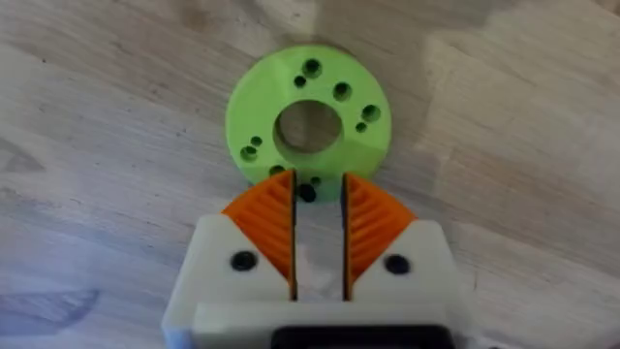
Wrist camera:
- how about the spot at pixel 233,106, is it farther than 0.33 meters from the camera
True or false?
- False
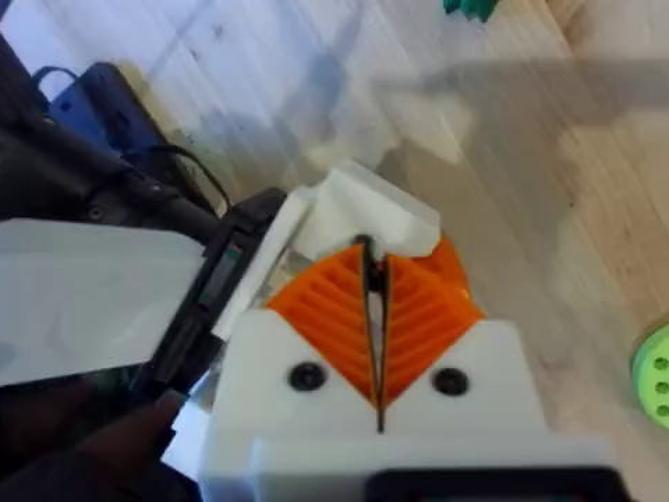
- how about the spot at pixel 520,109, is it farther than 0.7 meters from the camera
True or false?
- False
